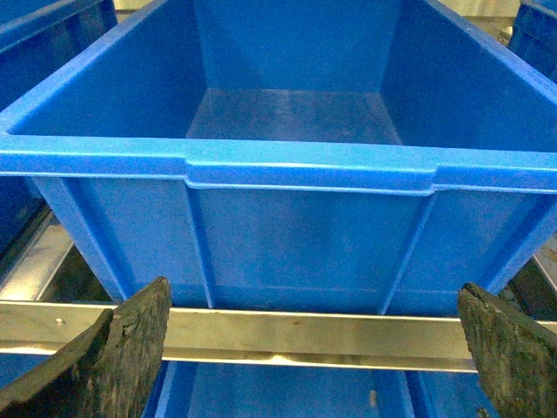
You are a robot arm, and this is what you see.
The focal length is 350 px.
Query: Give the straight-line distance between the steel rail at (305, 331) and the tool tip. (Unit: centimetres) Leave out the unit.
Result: 17.6
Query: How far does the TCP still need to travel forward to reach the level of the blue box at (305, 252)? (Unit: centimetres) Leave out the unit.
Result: 9.9
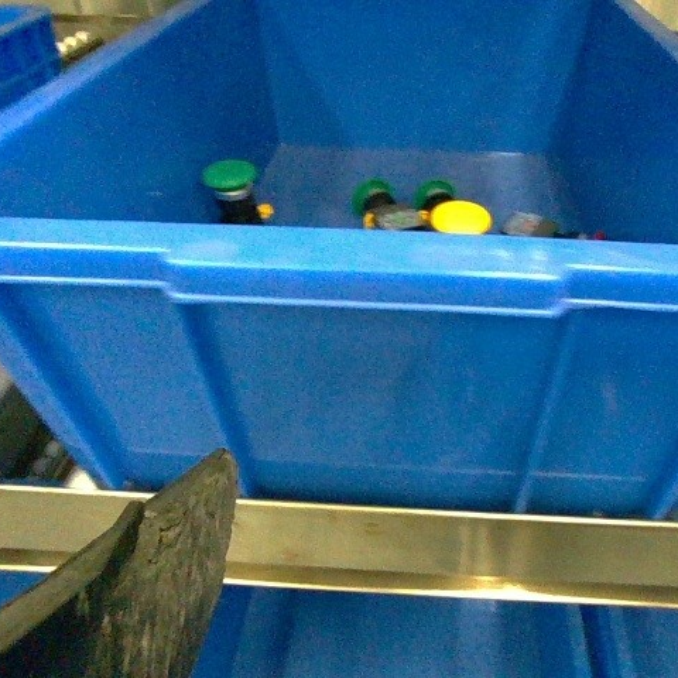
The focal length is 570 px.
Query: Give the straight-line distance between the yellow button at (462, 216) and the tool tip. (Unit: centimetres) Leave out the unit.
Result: 36.7
